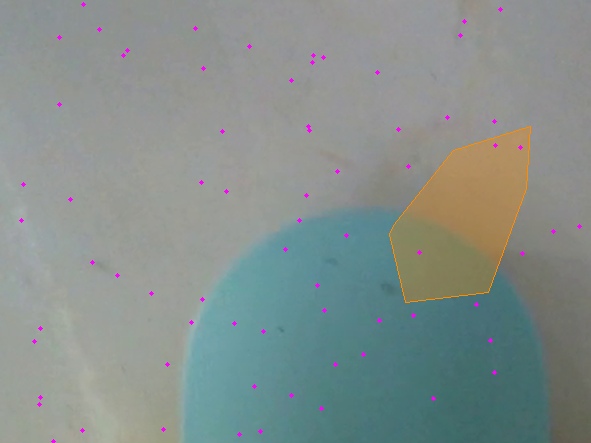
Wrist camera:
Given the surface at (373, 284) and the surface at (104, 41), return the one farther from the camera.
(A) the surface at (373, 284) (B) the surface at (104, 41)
(B)
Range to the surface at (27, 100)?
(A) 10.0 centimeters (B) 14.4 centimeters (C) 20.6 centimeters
(A)
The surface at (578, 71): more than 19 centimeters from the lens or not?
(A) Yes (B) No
(B)
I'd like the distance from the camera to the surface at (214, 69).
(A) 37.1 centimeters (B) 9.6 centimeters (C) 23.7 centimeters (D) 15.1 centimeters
(B)
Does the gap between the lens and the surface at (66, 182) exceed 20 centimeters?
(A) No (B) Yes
(A)
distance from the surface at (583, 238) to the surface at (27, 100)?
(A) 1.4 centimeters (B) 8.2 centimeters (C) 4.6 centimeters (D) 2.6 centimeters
(B)
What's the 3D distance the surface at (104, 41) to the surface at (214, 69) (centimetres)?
1.6 centimeters
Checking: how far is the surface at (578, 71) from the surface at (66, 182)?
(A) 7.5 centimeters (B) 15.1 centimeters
(A)
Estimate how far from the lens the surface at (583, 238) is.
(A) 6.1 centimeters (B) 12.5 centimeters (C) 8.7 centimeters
(C)
